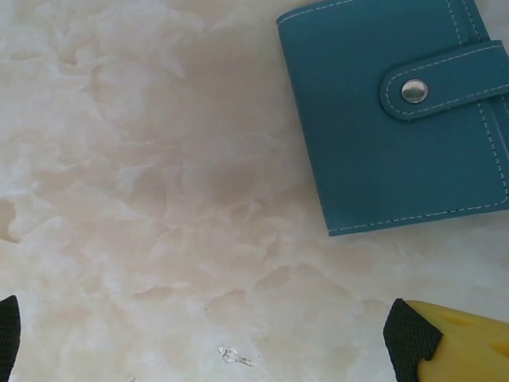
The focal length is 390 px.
<question>Are the robot's fingers to the right of the wallet?</question>
<answer>No</answer>
<question>is the small snap too far away for the fingertips if they can only reach 0.2 m?</question>
<answer>No</answer>
<question>The gripper should line up with the wallet. Does that mean moving down or up in the image?</question>
<answer>up</answer>
